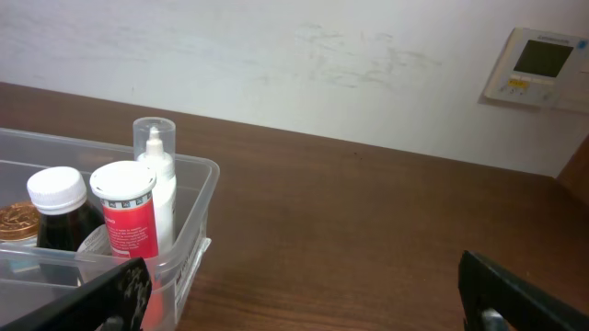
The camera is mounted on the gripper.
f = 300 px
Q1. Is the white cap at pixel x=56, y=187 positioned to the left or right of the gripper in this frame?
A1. left

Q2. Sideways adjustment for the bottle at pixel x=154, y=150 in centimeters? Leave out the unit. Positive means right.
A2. -10.4

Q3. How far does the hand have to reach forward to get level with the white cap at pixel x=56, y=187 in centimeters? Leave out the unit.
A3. 9.5

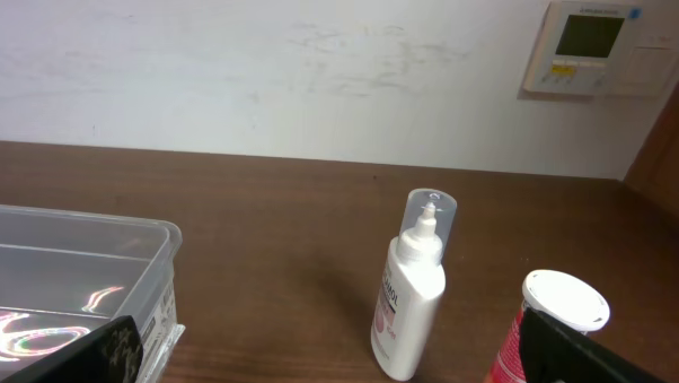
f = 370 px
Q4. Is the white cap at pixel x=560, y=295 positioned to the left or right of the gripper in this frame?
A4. right

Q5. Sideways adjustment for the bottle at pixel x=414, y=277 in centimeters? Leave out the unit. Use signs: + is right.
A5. 6.1

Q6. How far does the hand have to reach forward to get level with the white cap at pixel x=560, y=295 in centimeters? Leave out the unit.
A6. 6.0

